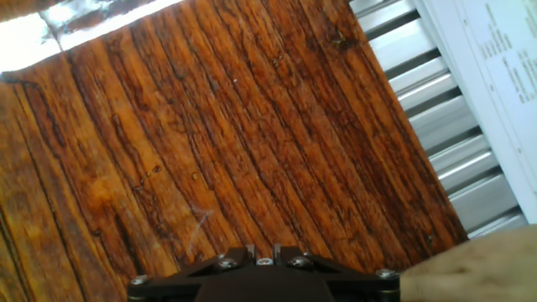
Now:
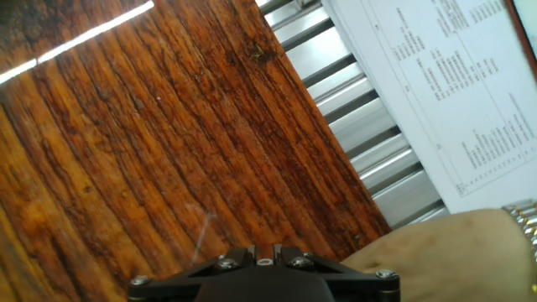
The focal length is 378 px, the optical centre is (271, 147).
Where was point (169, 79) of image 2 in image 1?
[247, 61]
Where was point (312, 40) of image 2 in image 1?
[395, 31]
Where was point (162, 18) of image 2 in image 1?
out of view
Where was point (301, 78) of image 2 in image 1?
[383, 69]
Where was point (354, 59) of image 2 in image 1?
[438, 54]
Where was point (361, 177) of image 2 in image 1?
[439, 176]
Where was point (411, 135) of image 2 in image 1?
[492, 137]
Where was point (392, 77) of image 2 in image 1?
[477, 75]
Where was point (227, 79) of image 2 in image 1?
[306, 65]
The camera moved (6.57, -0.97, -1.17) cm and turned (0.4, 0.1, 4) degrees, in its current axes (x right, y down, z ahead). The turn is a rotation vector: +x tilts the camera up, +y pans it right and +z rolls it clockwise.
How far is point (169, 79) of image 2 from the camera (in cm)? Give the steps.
Match in image 1: (247, 61)
Lens distortion: small
Without the rotation = (247, 61) rotated by (-0.4, -0.1, -4) degrees = (241, 66)
Shift in x = 241 - 169 = 72 px
Pixels from centre = 241 - 271 = -30 px
Depth = (focal length * move right - pixels from centre * move ahead) / shift = (378 * 6.57 - (-30) * (-1.17)) / 72 = (2483.46 - 35.1) / 72 = 2448.36 / 72 = 34.0 cm
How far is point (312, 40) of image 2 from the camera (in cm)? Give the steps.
Match in image 1: (395, 31)
Lens distortion: small
Without the rotation = (395, 31) rotated by (-0.4, -0.1, -4) degrees = (386, 26)
Shift in x = 386 - 312 = 74 px
Pixels from centre = 386 - 271 = 115 px
Depth = (focal length * move right - pixels from centre * move ahead) / shift = (378 * 6.57 - 115 * (-1.17)) / 74 = (2483.46 - (-134.55)) / 74 = 2618.01 / 74 = 35.4 cm
